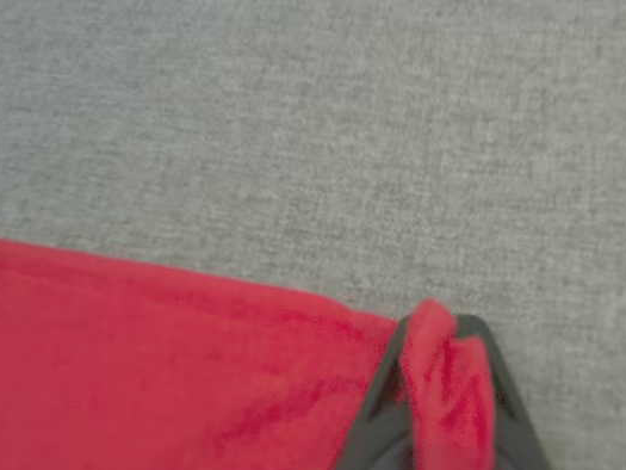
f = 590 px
[INFO] pixel (x=484, y=261) camera depth (metres): 0.098
[INFO] camera depth of pixel (x=10, y=175) (metres): 0.135
[INFO] range to pixel (x=452, y=390) (metres): 0.075
[INFO] pixel (x=212, y=249) observed depth (metres): 0.113
[INFO] sensor-to-pixel (x=437, y=154) distance (metres): 0.113
[INFO] pixel (x=249, y=245) camera range (metres): 0.112
